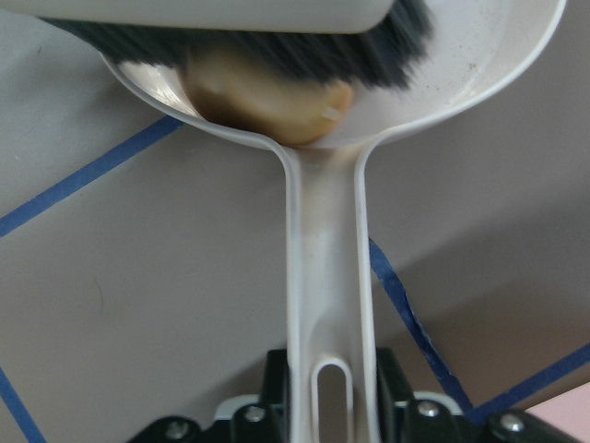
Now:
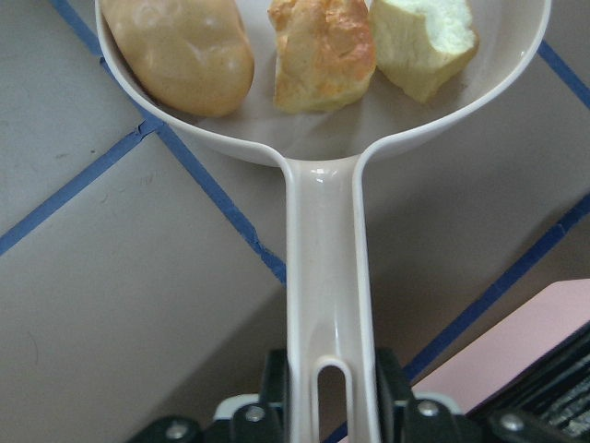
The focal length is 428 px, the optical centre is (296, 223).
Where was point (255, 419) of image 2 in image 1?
on the gripper
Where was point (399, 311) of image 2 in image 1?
[515, 341]
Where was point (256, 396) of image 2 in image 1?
on the gripper
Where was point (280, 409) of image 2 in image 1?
on the gripper
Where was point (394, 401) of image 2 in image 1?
on the gripper
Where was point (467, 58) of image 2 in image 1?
out of view
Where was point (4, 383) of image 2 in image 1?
[63, 327]
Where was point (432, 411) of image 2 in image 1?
on the gripper
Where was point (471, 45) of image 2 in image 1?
out of view
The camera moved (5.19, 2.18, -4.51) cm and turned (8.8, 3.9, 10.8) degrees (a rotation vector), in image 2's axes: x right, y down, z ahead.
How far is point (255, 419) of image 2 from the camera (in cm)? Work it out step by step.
In image 1: it moves with the camera, so can't triangulate
Depth by eye: about 11.2 cm
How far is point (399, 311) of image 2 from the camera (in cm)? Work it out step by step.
In image 1: (515, 341)
Lens distortion: small
Without the rotation = (515, 341) rotated by (-8.8, -3.9, -10.8) degrees = (513, 367)
Shift in x = 513 - 399 = 114 px
Pixels from centre = 513 - 296 = 217 px
Depth = (focal length * move right - pixels from centre * move ahead) / shift = (428 * 5.19 - 217 * (-4.51)) / 114 = (2221.32 - (-978.67)) / 114 = 3199.99 / 114 = 28.1 cm
